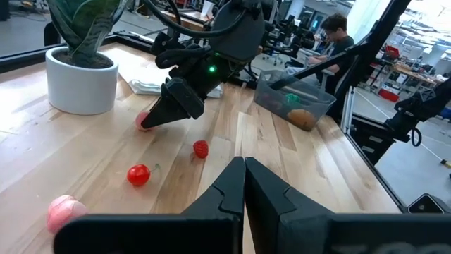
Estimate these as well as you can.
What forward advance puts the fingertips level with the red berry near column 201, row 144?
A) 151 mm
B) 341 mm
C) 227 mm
C)
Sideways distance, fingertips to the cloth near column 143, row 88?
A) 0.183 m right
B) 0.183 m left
B)
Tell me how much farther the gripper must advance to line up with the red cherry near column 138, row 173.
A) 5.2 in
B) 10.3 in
A)
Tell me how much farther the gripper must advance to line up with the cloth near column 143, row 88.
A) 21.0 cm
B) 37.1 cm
B)
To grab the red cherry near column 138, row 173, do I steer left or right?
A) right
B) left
B)
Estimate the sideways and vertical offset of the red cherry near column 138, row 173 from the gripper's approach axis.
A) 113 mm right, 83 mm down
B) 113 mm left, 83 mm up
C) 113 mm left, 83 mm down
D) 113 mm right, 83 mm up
C)
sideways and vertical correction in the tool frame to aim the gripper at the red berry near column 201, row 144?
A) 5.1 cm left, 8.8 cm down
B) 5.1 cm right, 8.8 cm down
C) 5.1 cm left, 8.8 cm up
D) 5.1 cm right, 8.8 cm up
A)
